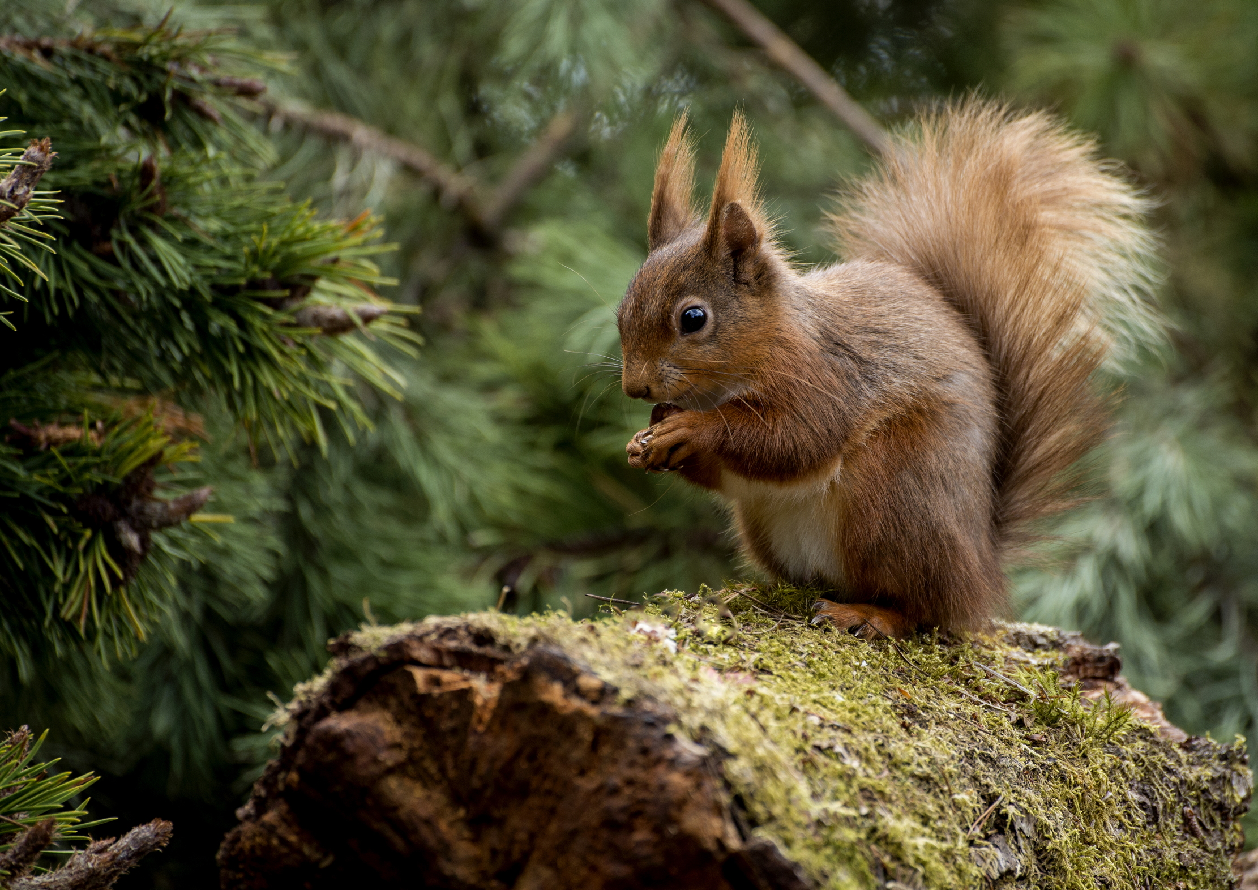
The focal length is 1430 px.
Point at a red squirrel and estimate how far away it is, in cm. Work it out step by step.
Position in the image: (888, 359)
Endpoints: (718, 491), (1122, 178)
Size in pixels = √((1122 − 718)² + (491 − 178)²) = 511 px
Actual size ≈ 16.5 cm
Distance from the camera = focal length × actual size / size in pixels = 1430 × 16.5 / 511 = 46.2 cm
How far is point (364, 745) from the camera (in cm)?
31.9
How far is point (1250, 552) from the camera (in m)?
0.648
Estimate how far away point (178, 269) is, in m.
0.393
